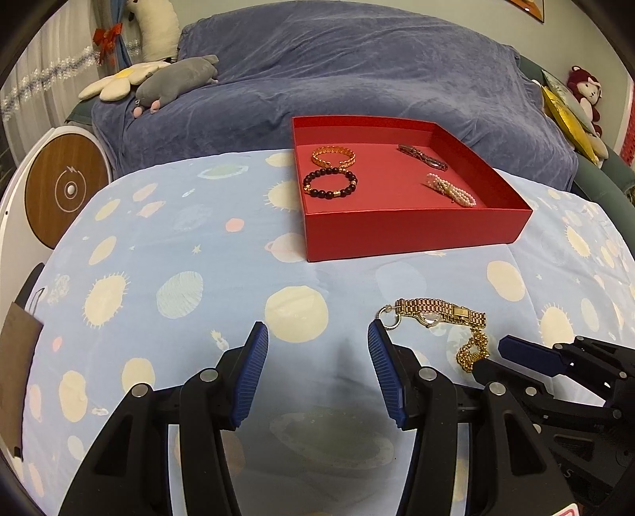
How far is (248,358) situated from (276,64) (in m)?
1.253

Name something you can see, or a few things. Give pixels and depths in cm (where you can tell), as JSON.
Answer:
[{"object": "blue cover", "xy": [357, 67], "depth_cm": 81.1}, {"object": "brown paper bag", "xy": [17, 369]}, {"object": "earring", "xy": [387, 317]}]

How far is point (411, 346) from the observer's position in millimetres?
155

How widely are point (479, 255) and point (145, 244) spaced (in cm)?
35.0

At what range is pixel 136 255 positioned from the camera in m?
0.210

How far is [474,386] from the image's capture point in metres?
0.132

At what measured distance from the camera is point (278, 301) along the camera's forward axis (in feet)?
0.588

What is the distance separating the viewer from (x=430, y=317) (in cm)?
16.7

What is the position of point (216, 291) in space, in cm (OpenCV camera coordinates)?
(-8.2, 1.9, 18.5)

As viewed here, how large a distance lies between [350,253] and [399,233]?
0.043 meters

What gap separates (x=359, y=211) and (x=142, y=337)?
0.639ft

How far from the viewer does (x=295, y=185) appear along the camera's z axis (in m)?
0.275

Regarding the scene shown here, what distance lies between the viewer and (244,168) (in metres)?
0.308

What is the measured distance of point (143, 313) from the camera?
168 millimetres

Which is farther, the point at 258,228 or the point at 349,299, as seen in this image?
the point at 258,228

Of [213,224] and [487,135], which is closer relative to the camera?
[213,224]

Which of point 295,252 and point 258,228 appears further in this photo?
point 258,228

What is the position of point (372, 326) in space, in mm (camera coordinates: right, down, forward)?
(26, 29, 116)
